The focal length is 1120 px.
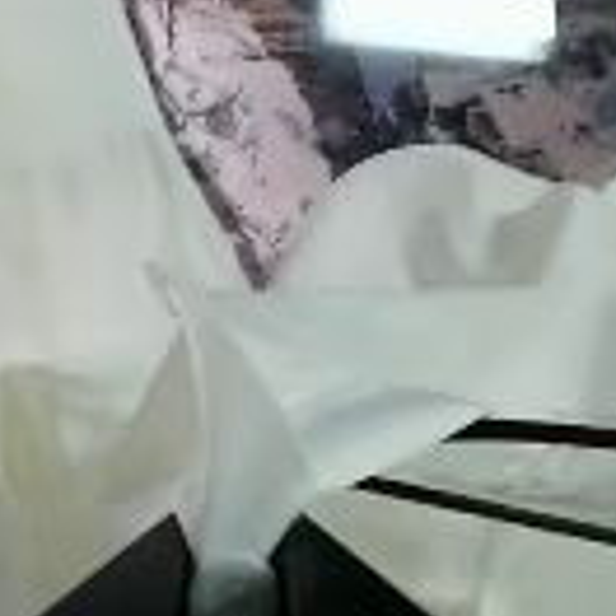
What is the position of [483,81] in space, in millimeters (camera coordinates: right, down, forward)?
(73, -95, 489)

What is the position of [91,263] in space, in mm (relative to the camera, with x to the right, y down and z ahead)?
(-68, -14, 350)

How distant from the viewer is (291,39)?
1.359ft

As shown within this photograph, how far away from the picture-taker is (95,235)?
352mm

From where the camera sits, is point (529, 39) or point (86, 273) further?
point (529, 39)

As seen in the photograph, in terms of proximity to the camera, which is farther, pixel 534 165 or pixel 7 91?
pixel 534 165

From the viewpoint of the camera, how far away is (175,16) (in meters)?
0.379

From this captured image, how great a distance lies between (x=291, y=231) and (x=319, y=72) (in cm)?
6.1

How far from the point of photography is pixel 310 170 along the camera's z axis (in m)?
0.419

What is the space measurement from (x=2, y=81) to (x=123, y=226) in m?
0.059

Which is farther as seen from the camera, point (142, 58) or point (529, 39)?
point (529, 39)

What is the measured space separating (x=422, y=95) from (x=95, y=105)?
15.8 cm

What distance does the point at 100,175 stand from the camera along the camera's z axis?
35.3 cm

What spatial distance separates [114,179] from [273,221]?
70mm

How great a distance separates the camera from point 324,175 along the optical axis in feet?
1.391

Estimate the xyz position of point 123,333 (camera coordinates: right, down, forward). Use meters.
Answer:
(-0.059, 0.008, 0.355)

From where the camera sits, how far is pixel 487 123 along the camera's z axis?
0.489m

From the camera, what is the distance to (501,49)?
49.9 cm

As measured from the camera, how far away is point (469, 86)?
0.482 m

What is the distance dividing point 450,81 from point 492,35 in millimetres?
36
